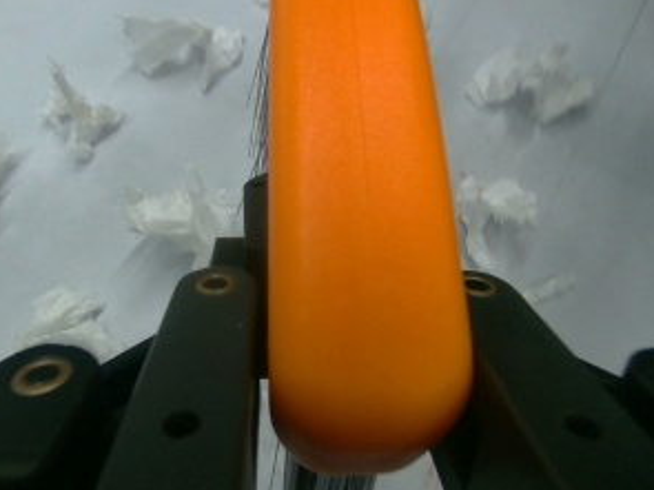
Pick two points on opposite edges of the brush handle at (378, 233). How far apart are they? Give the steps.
Real size ≈ 2.9 cm
Edges: (271, 233), (455, 233)
Apparent size = 455 - 271 = 184 px
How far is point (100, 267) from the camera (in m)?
0.213
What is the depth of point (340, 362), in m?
0.067
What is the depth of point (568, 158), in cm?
25.5
